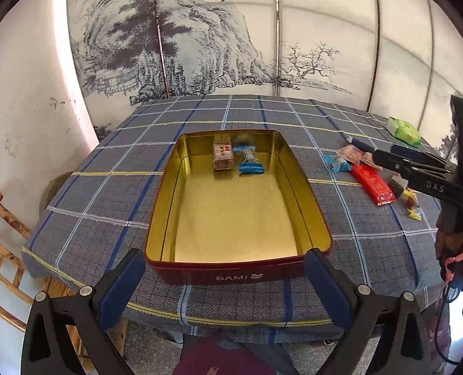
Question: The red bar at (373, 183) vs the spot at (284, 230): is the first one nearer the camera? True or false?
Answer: false

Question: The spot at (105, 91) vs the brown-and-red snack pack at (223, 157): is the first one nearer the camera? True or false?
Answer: false

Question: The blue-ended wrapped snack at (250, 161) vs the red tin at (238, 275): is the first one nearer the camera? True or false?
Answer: false

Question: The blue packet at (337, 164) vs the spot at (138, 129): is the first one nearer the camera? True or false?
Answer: true

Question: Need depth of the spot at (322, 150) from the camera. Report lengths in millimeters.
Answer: The depth is 367 mm.

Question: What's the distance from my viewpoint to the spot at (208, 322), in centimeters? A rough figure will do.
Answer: Depth: 15 cm.

